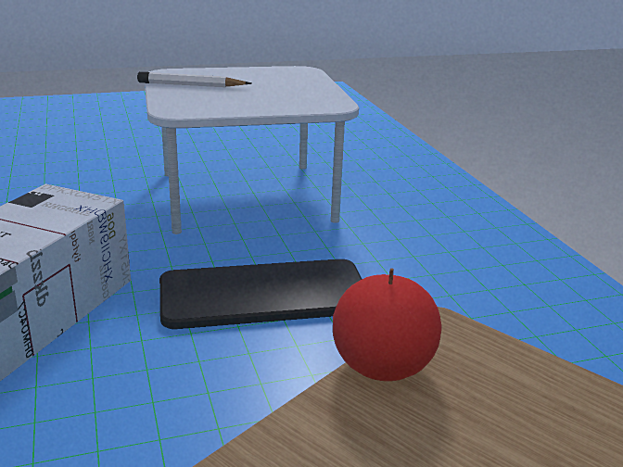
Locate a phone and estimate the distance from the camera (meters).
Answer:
[253, 293], 0.537 meters

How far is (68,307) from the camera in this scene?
19.51 inches

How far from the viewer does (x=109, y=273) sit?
53.4cm

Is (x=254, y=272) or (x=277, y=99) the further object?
(x=277, y=99)

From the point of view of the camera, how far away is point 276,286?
1.793 ft

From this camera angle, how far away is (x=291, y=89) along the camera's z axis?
0.677 meters

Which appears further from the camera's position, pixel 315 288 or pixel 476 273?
pixel 476 273

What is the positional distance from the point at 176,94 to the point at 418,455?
395 millimetres

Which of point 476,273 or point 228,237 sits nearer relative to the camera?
point 476,273

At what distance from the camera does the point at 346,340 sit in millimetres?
436

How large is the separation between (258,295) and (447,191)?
0.972 feet

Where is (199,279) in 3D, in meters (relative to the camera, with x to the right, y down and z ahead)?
(-0.086, 0.035, 0.553)

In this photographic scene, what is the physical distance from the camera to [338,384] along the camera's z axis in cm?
45.4

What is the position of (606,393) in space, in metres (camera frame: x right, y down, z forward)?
(0.187, 0.101, 0.454)

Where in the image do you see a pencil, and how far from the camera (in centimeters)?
[188,80], 67.1 centimeters

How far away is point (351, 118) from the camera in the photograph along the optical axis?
62.0cm

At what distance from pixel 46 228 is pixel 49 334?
0.233ft

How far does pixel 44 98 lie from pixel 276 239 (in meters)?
0.546

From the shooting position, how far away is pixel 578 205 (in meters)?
2.753
